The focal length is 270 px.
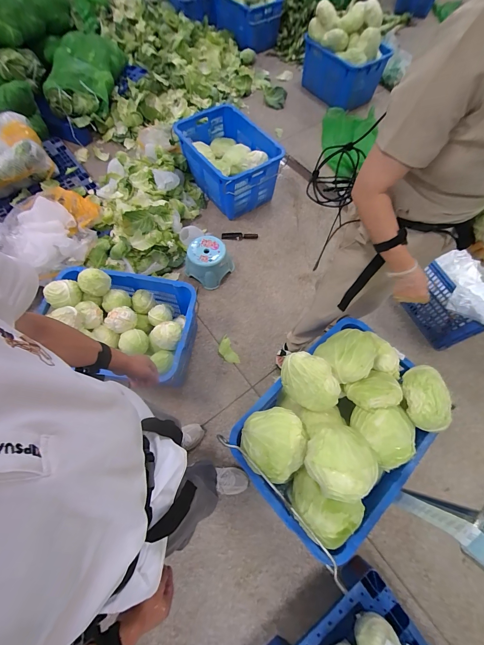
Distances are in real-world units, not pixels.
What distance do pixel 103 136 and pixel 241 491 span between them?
272.6 centimetres

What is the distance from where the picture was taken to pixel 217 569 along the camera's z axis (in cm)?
107.6

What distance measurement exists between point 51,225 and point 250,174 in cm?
116.5

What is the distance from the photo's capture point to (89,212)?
1619 millimetres

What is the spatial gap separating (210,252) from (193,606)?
62.34 inches

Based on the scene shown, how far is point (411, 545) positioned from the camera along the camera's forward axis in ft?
3.77

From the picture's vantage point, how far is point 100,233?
5.459 ft

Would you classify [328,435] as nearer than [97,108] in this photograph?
Yes

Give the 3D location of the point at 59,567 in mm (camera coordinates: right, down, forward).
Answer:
(-147, 197, 216)

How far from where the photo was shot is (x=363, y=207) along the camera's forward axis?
0.62m

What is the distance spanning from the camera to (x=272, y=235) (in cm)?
184.8

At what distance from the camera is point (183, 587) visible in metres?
1.05

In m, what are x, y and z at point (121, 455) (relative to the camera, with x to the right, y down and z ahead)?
(-0.142, 0.157, 0.316)

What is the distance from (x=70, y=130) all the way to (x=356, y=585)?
323.7 centimetres

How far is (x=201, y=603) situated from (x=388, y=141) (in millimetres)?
1585

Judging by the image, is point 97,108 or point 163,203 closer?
point 163,203

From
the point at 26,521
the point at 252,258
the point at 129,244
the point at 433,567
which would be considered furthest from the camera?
the point at 252,258

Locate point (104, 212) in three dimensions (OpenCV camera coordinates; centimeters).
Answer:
(-85.1, -68.3, 166.5)

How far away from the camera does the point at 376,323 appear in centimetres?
162.6

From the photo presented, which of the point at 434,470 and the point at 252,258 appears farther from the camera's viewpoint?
the point at 252,258

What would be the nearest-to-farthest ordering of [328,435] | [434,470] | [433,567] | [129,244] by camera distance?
[328,435]
[433,567]
[434,470]
[129,244]

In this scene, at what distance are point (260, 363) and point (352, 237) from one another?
0.86 meters

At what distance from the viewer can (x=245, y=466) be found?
81.0 centimetres
